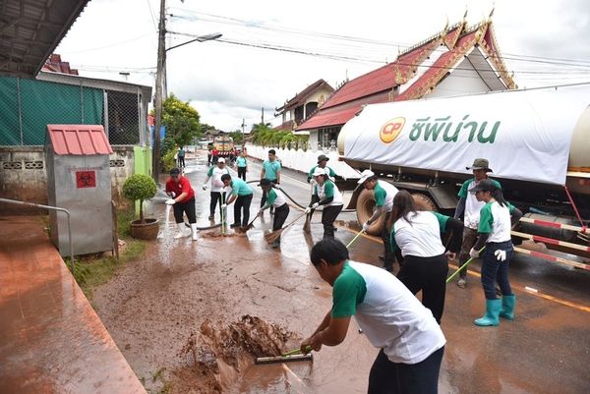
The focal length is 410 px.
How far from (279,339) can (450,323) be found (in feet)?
6.60

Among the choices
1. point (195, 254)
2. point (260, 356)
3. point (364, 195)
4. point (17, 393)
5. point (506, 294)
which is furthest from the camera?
point (364, 195)

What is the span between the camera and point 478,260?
695 cm

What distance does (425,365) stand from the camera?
2.21m

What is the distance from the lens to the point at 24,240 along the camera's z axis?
620 cm

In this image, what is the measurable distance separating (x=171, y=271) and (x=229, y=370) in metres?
2.96

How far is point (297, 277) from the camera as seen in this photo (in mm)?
5977

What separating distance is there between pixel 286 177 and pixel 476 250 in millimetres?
16347

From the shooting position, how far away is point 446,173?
23.7 feet

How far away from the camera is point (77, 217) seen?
5789 mm

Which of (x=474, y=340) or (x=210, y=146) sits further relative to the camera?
(x=210, y=146)

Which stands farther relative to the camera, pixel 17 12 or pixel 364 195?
pixel 364 195

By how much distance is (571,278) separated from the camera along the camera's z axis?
6113 mm

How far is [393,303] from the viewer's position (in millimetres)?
2119

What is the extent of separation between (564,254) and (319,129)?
19.7 m

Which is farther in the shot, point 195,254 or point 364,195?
point 364,195

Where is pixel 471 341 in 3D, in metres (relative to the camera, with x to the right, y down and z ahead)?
(1.79, 1.46, 4.12)

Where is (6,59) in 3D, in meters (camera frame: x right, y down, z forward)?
(-5.53, -2.64, 7.80)

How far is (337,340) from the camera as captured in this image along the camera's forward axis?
2156 millimetres

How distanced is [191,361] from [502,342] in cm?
307

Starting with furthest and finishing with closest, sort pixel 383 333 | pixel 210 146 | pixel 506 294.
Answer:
1. pixel 210 146
2. pixel 506 294
3. pixel 383 333

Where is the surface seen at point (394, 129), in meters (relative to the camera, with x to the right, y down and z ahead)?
(2.04, -1.39, 8.33)

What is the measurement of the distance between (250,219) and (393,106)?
4.38 metres
